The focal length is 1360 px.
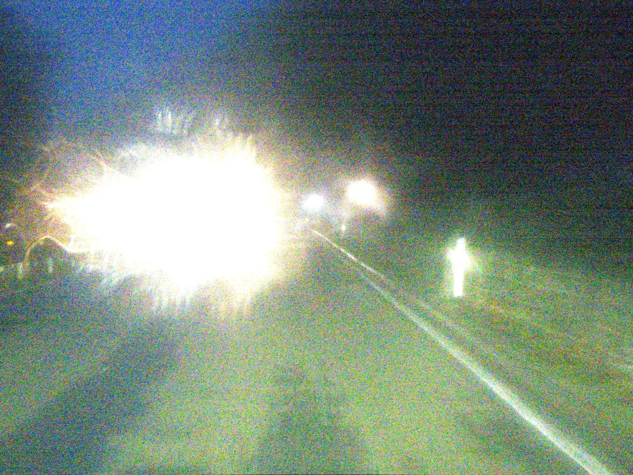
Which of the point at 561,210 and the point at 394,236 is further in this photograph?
the point at 394,236

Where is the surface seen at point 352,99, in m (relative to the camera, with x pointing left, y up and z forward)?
(-1.59, 6.06, 60.01)

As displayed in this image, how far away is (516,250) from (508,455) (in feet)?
34.4

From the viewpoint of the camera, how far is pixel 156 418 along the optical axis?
32.9 ft

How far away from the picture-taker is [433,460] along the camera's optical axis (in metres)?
8.50

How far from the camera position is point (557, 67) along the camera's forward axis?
2982 centimetres

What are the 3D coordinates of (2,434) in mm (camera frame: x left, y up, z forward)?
(2176, -1353, 9399)

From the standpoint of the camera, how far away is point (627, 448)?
906cm

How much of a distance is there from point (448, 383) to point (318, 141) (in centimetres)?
4844

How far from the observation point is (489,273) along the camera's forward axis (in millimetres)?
21549

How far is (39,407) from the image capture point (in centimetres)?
1072

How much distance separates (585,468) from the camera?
813 centimetres

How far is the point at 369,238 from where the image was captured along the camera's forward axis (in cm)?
6032

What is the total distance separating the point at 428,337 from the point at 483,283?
4984 mm

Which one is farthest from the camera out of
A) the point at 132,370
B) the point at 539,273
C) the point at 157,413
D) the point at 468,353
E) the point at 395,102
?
the point at 395,102

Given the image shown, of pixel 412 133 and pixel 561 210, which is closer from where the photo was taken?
pixel 561 210

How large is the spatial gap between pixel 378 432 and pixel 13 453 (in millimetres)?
2484

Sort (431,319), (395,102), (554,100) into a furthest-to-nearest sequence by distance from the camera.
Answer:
(395,102)
(554,100)
(431,319)

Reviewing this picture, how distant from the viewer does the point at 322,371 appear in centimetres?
1290

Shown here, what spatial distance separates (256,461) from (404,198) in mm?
52342

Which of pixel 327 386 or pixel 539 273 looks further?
pixel 539 273

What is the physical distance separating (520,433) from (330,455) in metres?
1.60

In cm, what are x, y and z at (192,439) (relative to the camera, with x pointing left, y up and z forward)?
(83, -134, 906)
